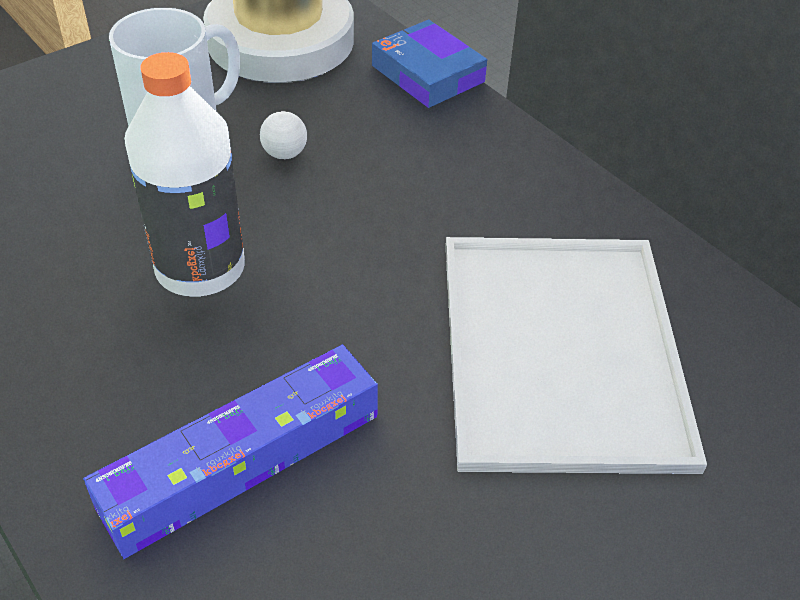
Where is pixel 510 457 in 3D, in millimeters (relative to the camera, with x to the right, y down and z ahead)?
(70, 100, 618)

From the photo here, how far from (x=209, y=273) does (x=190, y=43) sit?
8.56 inches

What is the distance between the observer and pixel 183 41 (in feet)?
2.637

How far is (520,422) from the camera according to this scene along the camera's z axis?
0.646m

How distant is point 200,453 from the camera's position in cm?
58.3

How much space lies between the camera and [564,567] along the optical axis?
57.8cm

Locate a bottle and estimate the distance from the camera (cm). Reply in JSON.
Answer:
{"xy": [184, 182], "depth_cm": 64.1}

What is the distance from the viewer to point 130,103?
0.777 m

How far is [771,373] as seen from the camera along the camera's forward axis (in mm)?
684

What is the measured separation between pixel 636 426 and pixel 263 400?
0.247 m

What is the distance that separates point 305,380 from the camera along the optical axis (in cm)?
62.3

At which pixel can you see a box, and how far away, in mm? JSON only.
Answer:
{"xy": [231, 449], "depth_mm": 585}

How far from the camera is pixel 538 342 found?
2.277ft

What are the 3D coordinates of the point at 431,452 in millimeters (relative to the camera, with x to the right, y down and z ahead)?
(21, 99, 632)

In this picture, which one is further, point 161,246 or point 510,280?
point 510,280

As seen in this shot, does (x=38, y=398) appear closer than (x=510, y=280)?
Yes

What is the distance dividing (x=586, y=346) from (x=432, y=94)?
12.01 inches

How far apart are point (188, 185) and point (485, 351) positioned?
23.4cm

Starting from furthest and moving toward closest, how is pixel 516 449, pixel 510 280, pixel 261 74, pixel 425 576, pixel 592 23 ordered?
pixel 592 23
pixel 261 74
pixel 510 280
pixel 516 449
pixel 425 576
